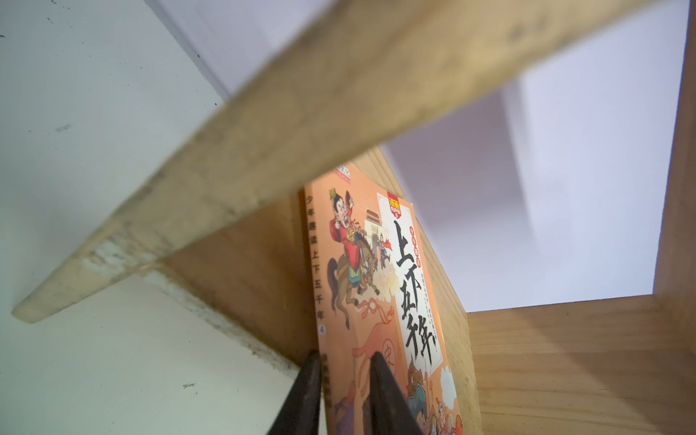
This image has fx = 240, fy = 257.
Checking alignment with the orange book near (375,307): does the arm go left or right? Right.
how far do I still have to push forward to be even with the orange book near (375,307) 31 millimeters.
